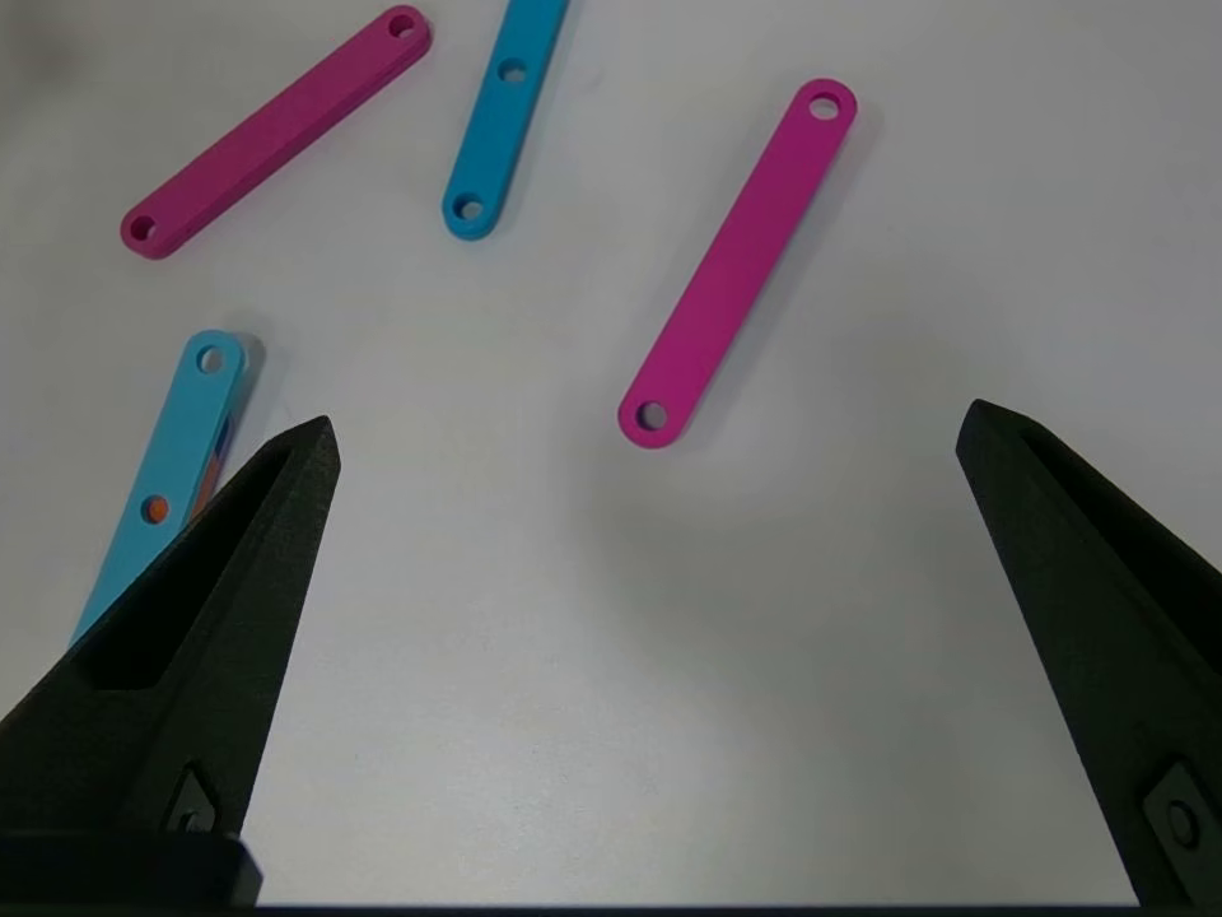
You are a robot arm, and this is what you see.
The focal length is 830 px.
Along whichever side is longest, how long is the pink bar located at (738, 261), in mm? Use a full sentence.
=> Based on the photo, the length of the pink bar located at (738, 261) is estimated at 130 mm.
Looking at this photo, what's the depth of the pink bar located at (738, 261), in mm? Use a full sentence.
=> From the look of it, the pink bar located at (738, 261) is 250 mm from the camera.
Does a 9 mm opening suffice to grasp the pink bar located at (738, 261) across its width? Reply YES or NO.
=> NO
